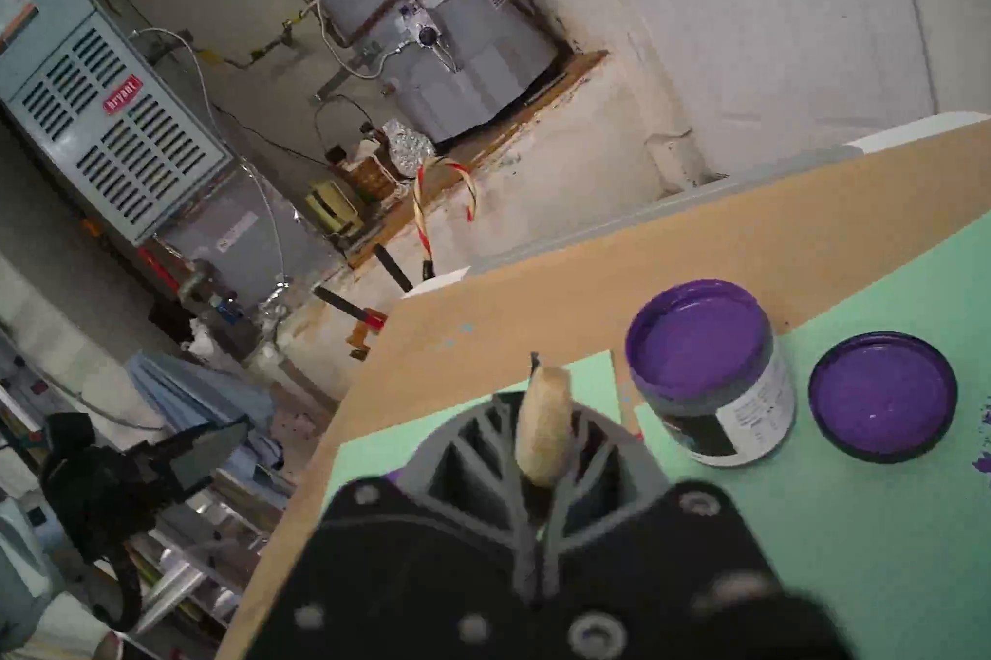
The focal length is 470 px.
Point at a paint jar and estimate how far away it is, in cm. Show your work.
Pixel: (706, 362)
Opposite edges: (672, 287), (752, 461)
Size in pixels = √((752 - 672)² + (461 - 287)²) = 192 px
True size ≈ 9.8 cm
Depth = focal length × true size / size in pixels = 470 × 9.8 / 192 = 24.0 cm
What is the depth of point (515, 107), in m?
1.65
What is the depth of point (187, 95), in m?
1.15
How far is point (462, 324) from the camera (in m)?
0.49
